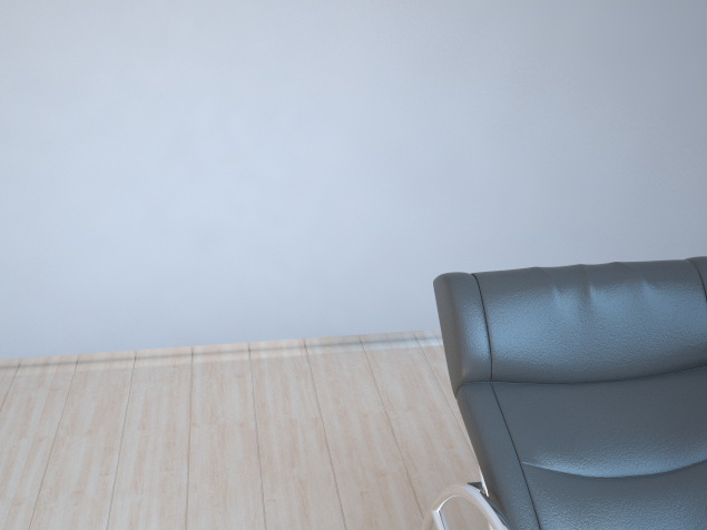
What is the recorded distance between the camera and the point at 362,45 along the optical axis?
396 cm

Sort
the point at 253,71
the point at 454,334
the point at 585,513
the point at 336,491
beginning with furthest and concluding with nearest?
the point at 253,71 > the point at 336,491 > the point at 454,334 > the point at 585,513

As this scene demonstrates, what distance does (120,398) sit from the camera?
155 inches

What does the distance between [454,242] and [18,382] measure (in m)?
1.95

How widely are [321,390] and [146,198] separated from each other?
1068 mm

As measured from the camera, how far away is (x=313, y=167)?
4.11 metres

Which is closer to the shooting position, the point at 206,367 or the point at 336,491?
the point at 336,491

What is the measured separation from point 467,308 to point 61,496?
1659 millimetres

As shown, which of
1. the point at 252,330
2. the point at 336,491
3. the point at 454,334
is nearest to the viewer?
the point at 454,334

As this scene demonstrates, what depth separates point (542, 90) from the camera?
163 inches

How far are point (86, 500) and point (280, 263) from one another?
4.52 ft

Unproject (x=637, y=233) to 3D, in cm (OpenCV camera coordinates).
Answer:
(125, -14, 441)

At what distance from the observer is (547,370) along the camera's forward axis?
245 centimetres

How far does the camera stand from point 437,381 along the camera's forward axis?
4.05 metres

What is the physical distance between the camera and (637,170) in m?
4.32

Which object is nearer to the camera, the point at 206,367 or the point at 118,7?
the point at 118,7

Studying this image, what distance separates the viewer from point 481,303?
245cm

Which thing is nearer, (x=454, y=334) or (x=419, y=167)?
(x=454, y=334)

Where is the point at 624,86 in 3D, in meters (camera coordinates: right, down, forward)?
(1.13, -0.75, 4.18)

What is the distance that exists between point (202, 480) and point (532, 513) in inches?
59.0

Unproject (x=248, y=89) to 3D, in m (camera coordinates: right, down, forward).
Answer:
(-0.42, -0.71, 3.96)

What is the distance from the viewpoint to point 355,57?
157 inches

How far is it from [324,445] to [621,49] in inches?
80.2
